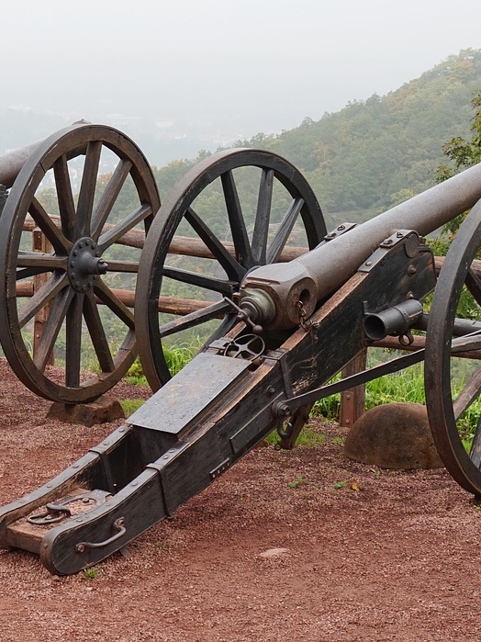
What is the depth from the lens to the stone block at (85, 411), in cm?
543.8
